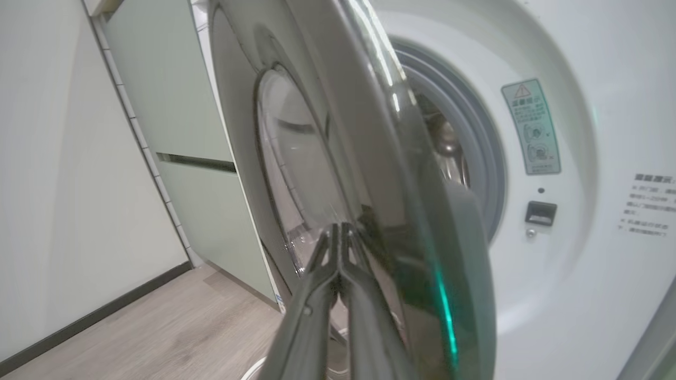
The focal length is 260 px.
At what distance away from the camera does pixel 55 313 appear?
2.600ft

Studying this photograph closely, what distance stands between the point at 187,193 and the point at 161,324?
44.9 centimetres

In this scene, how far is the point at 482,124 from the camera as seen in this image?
0.802ft

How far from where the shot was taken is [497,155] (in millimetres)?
249

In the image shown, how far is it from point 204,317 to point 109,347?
29.9 centimetres

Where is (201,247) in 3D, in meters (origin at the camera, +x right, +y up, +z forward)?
(-0.530, -0.140, 0.995)

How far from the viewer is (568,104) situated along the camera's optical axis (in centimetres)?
19.4

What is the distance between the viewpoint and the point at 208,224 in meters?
0.83

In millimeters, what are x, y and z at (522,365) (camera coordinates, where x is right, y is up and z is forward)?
(225, -189, 307)

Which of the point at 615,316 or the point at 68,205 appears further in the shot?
the point at 68,205

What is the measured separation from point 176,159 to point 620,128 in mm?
949

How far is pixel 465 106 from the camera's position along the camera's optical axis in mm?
247

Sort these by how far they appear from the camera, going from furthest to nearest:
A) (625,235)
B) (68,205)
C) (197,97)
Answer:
(68,205) → (197,97) → (625,235)

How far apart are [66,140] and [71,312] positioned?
0.57m

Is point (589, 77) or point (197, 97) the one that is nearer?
point (589, 77)

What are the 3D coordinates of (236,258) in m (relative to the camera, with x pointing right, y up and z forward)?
(-0.316, -0.147, 0.802)

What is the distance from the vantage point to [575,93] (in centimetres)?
18.5

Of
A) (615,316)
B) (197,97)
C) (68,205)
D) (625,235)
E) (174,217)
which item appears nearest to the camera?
(625,235)

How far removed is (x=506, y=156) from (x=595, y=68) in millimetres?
91

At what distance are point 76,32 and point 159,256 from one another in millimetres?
779

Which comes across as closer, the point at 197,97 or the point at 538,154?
the point at 538,154

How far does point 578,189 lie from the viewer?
0.22m

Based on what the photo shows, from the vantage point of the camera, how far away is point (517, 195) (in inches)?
9.95
